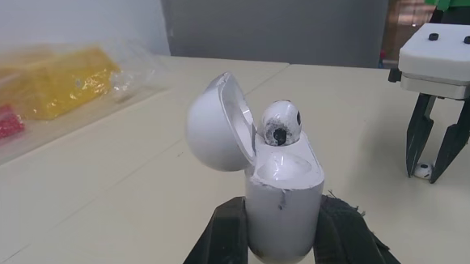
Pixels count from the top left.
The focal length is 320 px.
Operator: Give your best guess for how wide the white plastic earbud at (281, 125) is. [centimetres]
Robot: Just about 1.1 centimetres.
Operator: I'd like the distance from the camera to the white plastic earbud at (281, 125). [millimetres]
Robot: Maybe 82 millimetres.
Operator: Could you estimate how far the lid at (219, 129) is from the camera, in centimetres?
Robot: The depth is 7.4 centimetres.
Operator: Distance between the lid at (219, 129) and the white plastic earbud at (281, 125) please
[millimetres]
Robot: That's roughly 17 millimetres.
